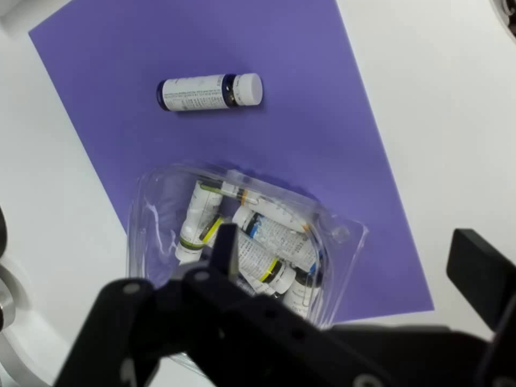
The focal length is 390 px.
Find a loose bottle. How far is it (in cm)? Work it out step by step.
Location: (197, 92)
Edges: (157, 96), (263, 89)
Apparent size = √((263 − 157)² + (96 − 89)²) = 106 px
Real size ≈ 8.2 cm
Depth = focal length × real size / apparent size = 390 × 8.2 / 106 = 30.2 cm
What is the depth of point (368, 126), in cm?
27.4
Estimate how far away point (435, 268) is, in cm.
29.2
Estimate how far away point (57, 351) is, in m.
0.514
